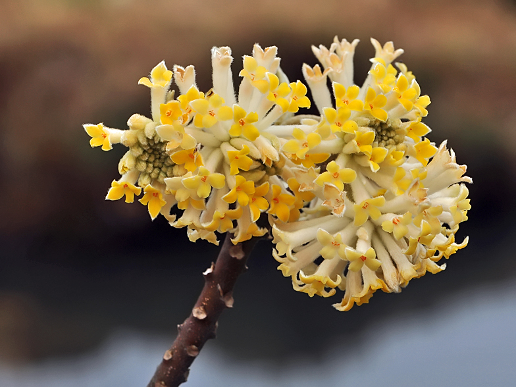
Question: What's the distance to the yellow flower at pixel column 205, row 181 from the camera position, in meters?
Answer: Approx. 0.187 m

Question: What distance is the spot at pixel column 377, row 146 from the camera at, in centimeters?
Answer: Approx. 19.4 cm

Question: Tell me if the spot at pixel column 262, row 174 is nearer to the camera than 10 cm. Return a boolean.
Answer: False

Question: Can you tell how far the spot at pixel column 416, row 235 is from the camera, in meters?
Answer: Approx. 0.192 m

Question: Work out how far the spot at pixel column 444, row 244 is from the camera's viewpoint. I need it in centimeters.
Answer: Approx. 19.7 cm

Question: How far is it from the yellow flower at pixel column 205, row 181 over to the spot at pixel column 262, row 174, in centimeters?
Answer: Approx. 1.7 cm

